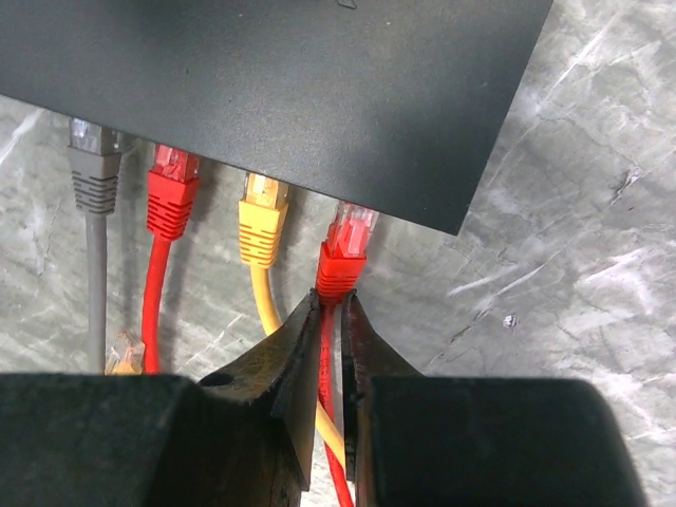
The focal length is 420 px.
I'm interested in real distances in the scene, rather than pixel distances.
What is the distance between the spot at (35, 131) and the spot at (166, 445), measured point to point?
165 mm

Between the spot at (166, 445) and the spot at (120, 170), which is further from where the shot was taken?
The spot at (120, 170)

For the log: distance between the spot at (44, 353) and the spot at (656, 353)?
254 mm

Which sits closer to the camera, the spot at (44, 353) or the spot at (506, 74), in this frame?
The spot at (506, 74)

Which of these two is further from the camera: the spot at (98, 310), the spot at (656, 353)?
The spot at (98, 310)

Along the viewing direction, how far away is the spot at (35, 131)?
149 mm

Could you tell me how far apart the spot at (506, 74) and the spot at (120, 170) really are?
130 mm

